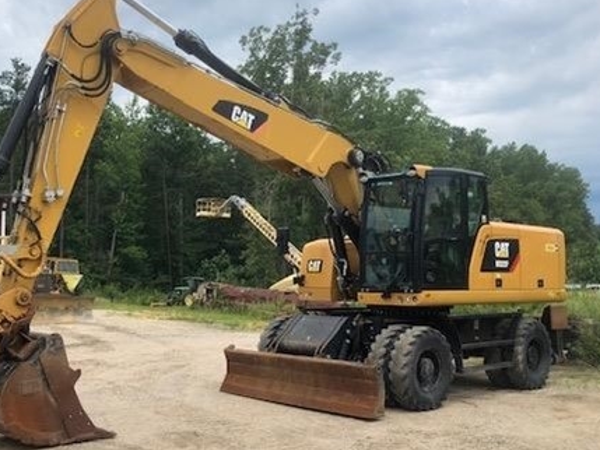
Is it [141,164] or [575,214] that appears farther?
[575,214]

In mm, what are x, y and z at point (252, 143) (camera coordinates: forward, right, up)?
(9794, -556, 956)

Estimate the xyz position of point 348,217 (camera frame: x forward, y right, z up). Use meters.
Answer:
(10.76, 0.62, 0.10)

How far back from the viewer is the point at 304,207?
41.5 metres

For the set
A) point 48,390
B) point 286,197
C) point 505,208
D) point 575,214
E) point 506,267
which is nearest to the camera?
point 48,390

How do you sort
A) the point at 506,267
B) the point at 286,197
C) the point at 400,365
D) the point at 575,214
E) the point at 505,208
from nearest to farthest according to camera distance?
the point at 400,365, the point at 506,267, the point at 286,197, the point at 505,208, the point at 575,214

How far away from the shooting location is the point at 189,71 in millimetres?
9167

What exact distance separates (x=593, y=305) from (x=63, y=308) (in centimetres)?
1375

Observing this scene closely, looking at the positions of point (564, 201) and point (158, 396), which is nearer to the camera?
point (158, 396)

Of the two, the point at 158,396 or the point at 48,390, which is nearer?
the point at 48,390

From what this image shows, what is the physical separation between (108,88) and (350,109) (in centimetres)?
3768

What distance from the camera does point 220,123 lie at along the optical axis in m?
9.49

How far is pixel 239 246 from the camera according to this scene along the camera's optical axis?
5371 centimetres

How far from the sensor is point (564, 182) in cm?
7233

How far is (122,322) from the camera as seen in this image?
72.8 feet

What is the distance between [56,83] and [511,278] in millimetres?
6275

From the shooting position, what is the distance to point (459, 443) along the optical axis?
25.9 feet

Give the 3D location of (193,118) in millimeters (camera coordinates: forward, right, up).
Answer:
(9424, -1199, 1208)

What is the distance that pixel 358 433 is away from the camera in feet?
27.0

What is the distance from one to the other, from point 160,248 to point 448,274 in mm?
45233

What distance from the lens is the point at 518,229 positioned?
36.8ft

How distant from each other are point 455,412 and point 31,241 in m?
4.96

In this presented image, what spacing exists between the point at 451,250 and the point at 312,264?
188cm
